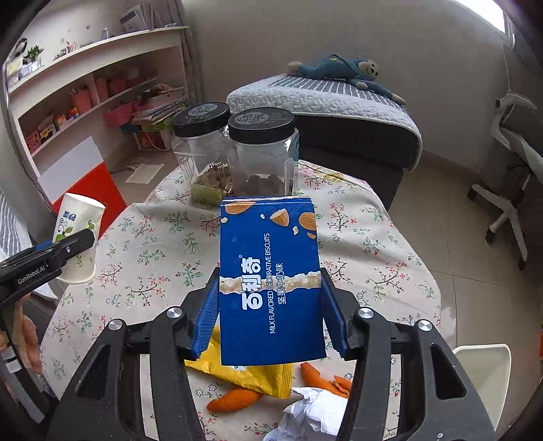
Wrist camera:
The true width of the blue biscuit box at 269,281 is 54 millimetres.
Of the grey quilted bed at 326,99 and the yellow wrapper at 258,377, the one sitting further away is the grey quilted bed.
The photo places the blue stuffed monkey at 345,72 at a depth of 606 millimetres.
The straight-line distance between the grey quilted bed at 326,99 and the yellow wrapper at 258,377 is 577 millimetres.
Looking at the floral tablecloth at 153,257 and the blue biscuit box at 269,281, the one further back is the floral tablecloth.
